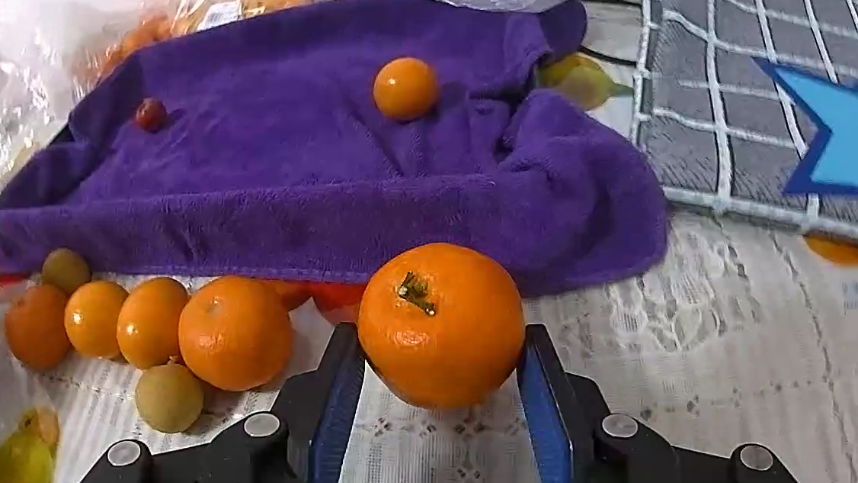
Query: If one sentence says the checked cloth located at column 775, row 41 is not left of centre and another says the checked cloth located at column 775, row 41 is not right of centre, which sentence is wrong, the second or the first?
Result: The second.
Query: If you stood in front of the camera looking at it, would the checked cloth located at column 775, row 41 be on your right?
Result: No.
